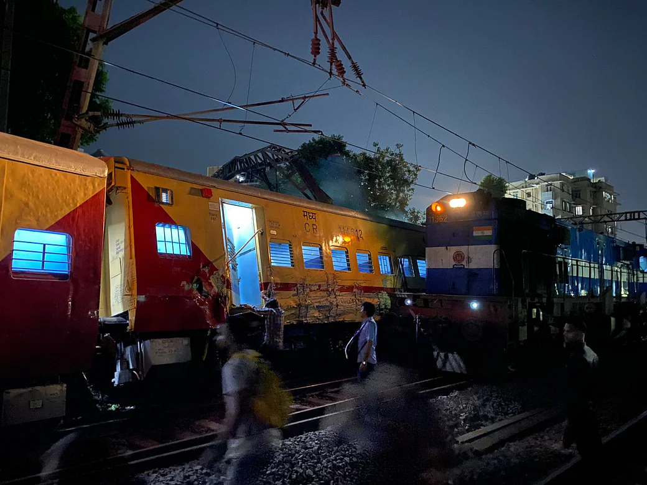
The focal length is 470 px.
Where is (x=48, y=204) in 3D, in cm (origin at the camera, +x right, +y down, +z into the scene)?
(-327, -45, 561)

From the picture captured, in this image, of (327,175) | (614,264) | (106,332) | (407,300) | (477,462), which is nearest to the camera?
(477,462)

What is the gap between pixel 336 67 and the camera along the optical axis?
357 inches

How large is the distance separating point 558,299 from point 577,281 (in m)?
2.26

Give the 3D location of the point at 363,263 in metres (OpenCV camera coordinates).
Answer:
(1.02, 0.54, 12.16)

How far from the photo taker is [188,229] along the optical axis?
8.29m

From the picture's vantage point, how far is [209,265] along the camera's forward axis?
8.51 m

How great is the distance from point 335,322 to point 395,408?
3.76 m

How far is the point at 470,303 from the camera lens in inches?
365

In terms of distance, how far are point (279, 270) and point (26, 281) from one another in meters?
5.14

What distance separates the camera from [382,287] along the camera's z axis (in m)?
12.6

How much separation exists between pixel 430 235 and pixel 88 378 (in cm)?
740

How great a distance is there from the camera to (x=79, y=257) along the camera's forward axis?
587 centimetres

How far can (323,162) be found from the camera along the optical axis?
28.6 metres

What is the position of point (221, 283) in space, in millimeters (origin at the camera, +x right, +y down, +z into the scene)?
(-1862, 757, 8625)

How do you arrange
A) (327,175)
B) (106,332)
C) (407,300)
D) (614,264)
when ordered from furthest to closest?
1. (327,175)
2. (614,264)
3. (407,300)
4. (106,332)

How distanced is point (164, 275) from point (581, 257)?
1090 centimetres

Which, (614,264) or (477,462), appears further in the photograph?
(614,264)

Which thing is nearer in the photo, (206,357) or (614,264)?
(206,357)

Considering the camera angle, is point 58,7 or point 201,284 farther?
point 58,7

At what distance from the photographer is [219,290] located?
8.53 metres

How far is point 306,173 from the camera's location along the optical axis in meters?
18.0

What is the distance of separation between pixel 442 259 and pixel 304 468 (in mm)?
6575
